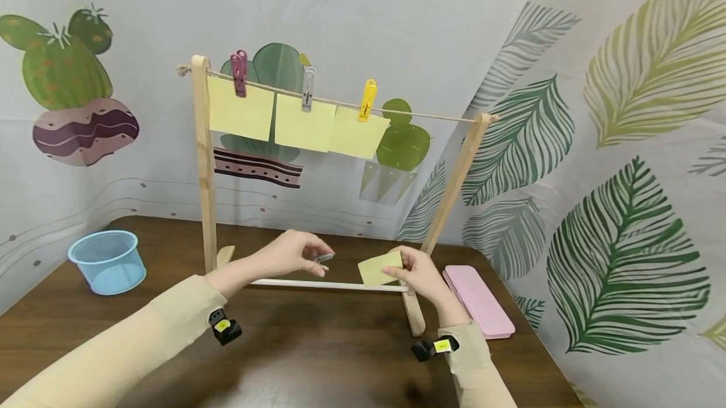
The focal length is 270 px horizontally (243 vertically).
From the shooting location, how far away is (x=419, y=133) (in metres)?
0.573

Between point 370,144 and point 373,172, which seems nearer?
point 370,144

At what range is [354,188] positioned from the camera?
66.7 centimetres

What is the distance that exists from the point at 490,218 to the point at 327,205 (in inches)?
18.05

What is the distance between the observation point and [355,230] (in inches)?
30.63

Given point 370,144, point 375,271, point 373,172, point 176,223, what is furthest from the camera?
point 176,223

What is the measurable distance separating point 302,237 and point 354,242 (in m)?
0.436

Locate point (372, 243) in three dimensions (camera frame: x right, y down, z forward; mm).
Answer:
(31, 136, 840)

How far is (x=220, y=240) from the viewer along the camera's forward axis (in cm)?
71.1

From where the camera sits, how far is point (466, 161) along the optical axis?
420mm

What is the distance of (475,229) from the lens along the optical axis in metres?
0.801

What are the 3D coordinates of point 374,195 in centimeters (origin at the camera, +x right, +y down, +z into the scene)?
(2.9, -2.4, 68.0)

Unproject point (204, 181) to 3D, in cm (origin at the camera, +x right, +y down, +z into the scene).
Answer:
(-23.4, -3.8, 40.6)

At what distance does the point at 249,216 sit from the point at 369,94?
0.519m

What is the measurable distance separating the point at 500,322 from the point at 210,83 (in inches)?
27.76

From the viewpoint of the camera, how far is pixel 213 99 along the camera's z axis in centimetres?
34.9

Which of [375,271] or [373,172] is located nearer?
[375,271]

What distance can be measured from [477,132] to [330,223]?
0.477 metres

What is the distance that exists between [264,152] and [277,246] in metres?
0.288

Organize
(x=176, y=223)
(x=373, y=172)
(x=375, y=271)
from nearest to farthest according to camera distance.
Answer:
(x=375, y=271) < (x=373, y=172) < (x=176, y=223)

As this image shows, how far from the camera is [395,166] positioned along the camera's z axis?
2.048 feet

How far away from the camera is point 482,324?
585 millimetres

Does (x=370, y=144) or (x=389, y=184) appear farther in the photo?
(x=389, y=184)
